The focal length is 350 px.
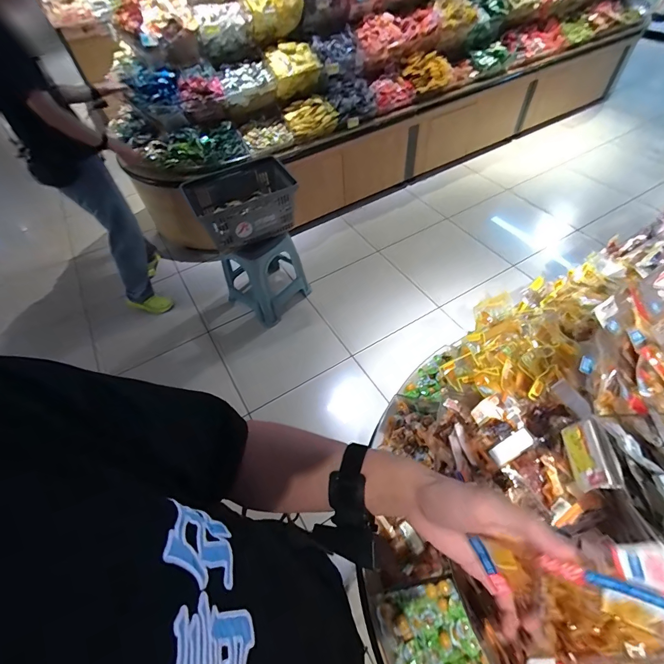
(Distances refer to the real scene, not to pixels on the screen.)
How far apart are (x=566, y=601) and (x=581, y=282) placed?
2.517 ft

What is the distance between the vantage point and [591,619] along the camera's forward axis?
0.788ft

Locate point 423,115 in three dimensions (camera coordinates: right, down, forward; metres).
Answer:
(0.614, -1.449, 2.360)

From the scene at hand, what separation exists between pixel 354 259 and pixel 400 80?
114.0 centimetres

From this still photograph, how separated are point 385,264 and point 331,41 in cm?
125.7

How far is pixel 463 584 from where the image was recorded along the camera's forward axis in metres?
0.53

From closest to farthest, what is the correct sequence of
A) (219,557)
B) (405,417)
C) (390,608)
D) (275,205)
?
(219,557) < (390,608) < (405,417) < (275,205)

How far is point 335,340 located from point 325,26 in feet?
5.91

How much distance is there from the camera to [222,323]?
2006 mm

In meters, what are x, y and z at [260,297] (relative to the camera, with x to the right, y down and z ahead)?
(-0.400, -0.194, 1.968)

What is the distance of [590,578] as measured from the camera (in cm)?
23.9

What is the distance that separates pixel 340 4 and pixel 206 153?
1.16m

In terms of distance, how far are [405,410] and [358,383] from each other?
730mm

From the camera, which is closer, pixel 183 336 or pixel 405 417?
pixel 405 417

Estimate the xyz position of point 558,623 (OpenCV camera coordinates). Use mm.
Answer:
(163, 210, 253)

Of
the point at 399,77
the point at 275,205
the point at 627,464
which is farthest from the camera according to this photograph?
the point at 399,77

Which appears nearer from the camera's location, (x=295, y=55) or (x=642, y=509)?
(x=642, y=509)

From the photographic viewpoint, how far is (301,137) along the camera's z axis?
200.7 cm

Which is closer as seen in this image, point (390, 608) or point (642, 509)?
point (642, 509)

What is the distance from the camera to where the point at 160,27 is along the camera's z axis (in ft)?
4.87

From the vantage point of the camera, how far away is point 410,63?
7.252ft

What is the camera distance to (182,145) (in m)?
1.73

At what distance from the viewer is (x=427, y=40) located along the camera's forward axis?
2171 mm
